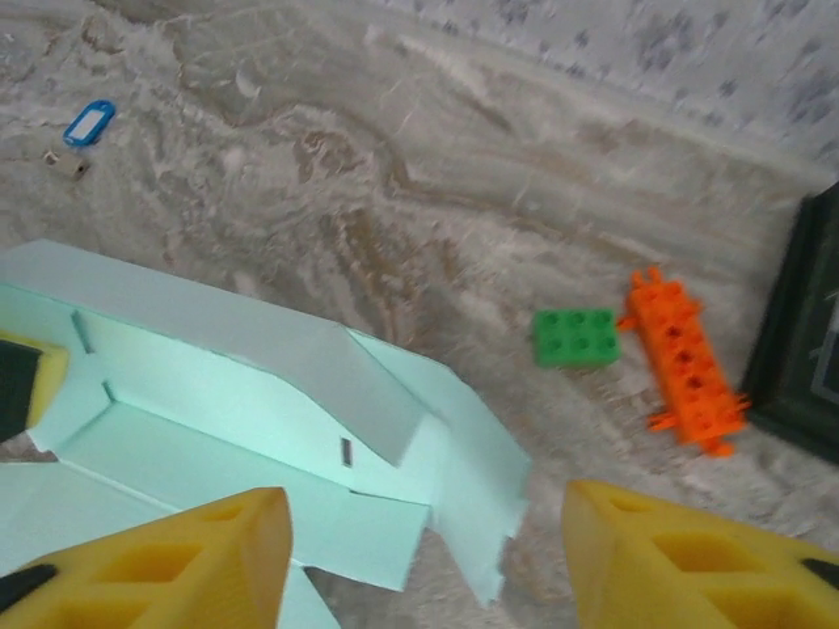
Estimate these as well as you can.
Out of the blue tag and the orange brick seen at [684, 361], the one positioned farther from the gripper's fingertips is the blue tag.
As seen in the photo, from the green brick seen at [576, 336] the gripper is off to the left.
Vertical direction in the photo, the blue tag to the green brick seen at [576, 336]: down.
